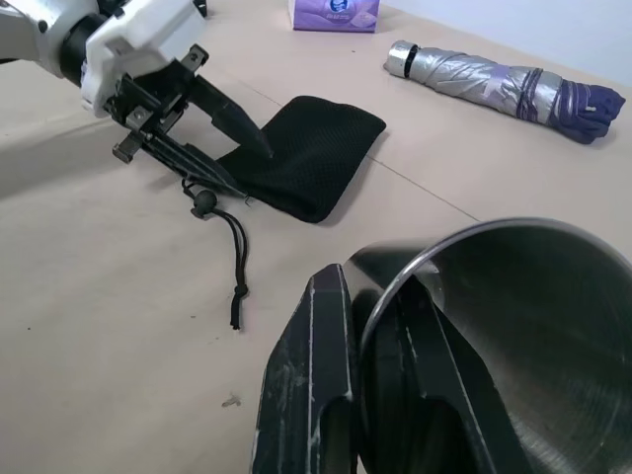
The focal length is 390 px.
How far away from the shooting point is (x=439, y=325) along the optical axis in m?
0.07

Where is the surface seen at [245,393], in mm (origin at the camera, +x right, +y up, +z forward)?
(-33, -77, 191)

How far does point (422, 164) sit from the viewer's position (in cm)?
33.7

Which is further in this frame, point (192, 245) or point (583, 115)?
point (583, 115)

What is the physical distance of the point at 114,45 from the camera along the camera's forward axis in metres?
0.21

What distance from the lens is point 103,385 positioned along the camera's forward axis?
0.620ft

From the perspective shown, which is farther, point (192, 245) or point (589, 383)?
point (192, 245)

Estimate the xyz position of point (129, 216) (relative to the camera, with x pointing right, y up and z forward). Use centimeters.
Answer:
(-12.8, 1.4, 26.9)

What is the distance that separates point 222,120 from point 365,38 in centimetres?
35.3

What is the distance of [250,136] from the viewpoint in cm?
28.0

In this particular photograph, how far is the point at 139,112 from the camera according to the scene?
9.75 inches

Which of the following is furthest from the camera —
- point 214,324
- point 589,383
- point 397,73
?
point 397,73

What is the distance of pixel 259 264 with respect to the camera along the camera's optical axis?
0.25 meters

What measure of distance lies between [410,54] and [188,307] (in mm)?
369

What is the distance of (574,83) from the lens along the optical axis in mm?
377

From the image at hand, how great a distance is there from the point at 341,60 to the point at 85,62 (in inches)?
12.65

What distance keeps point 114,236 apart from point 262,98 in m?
0.22

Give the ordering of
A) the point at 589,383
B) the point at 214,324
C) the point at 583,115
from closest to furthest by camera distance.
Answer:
the point at 589,383, the point at 214,324, the point at 583,115

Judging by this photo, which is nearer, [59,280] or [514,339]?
[514,339]

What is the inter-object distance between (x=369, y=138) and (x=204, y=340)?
225 mm

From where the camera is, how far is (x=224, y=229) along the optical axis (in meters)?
0.27

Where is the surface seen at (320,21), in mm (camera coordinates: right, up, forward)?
(10, 295, 527)
